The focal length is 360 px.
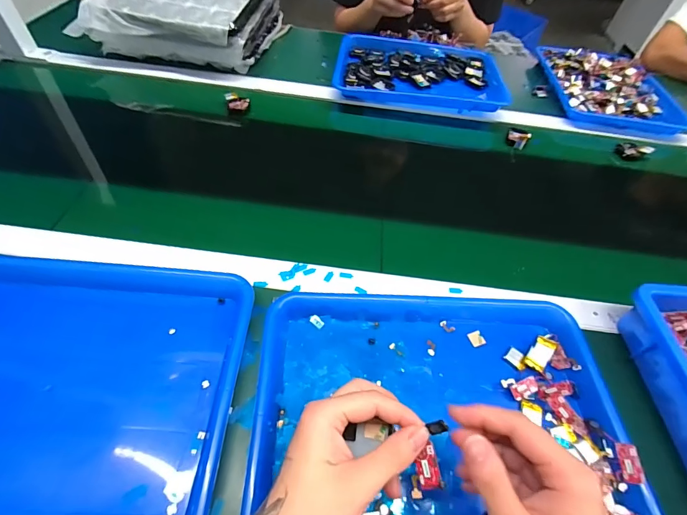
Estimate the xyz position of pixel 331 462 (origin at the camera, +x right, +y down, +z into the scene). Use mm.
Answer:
(-8, 127, 225)

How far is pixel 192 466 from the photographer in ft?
0.998

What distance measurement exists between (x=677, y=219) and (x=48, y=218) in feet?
5.778

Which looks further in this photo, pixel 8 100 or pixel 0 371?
pixel 8 100

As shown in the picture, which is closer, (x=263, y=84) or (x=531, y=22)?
(x=263, y=84)

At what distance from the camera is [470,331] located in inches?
15.82

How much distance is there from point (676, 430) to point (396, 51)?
2.471 ft

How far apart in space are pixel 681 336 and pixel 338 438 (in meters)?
0.404

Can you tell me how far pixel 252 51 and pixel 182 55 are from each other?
0.132 metres

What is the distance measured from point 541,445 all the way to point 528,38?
2.331m

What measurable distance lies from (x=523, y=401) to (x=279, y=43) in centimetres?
84.9

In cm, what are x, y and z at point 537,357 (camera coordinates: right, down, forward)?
(20.3, 10.5, 38.0)

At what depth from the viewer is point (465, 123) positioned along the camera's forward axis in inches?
27.43

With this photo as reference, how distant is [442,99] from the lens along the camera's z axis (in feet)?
2.243

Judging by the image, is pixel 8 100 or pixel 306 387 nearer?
pixel 306 387

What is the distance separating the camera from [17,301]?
1.383ft

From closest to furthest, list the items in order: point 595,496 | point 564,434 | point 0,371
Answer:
point 595,496 < point 564,434 < point 0,371

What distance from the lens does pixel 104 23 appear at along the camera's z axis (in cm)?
63.8

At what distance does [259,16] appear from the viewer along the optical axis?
2.306ft

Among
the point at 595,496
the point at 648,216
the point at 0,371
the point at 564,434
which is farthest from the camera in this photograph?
the point at 648,216

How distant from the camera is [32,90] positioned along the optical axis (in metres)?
0.701

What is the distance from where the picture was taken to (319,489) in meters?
0.215

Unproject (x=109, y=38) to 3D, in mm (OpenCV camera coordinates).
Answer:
(-426, -399, 659)
